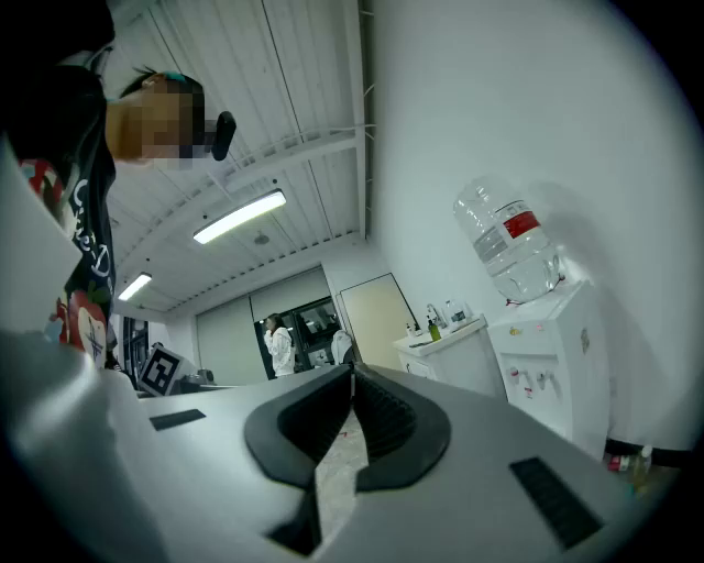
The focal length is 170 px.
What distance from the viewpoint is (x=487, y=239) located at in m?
0.451

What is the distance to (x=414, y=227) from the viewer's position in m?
1.455

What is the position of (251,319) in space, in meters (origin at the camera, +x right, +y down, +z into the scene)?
(-2.079, 0.770, 3.004)

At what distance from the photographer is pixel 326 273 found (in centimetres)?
288.3

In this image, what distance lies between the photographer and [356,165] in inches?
73.08

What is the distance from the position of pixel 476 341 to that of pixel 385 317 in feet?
4.689

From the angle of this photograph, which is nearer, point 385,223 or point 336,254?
point 385,223

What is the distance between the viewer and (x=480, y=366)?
2.868 ft

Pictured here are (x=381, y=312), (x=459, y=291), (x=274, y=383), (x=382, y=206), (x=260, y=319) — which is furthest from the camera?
(x=260, y=319)

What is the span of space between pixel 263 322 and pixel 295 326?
2.223 feet

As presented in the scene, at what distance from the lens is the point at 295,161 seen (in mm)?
1433

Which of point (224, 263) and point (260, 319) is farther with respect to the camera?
point (260, 319)

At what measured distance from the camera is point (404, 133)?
982 millimetres

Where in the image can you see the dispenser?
[549,356]

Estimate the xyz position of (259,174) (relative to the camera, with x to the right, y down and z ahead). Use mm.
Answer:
(-981, -1102, 1400)

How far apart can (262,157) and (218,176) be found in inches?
19.45

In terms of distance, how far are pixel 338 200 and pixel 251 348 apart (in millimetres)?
3108

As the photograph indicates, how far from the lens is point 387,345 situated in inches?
83.33
